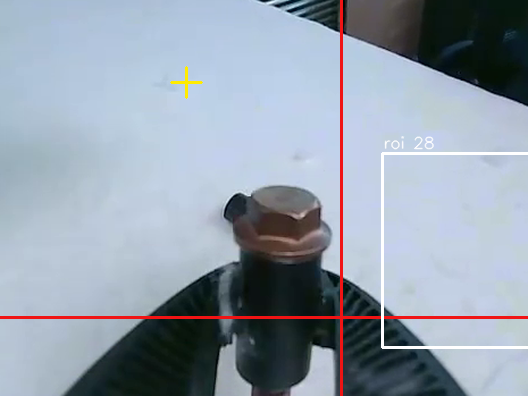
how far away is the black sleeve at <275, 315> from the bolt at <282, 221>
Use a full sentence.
A string stretched from the bolt at <282, 221> to the black sleeve at <275, 315> would measure 2.4 cm.
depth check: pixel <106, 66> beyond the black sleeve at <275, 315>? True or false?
true
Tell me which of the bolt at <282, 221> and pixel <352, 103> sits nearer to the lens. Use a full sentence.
Weighing the bolt at <282, 221> against pixel <352, 103> for camera distance, the nearer is the bolt at <282, 221>.
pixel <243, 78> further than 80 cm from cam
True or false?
false
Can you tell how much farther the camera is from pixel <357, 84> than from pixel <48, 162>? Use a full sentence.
With pixel <48, 162> set to zero depth, pixel <357, 84> sits at 11.8 cm.
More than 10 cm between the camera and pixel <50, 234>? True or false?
true
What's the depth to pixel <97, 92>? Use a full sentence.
The camera sees pixel <97, 92> at a depth of 39.1 cm.
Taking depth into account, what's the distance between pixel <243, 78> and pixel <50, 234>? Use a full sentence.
distance from pixel <243, 78> to pixel <50, 234> is roughly 21.8 cm
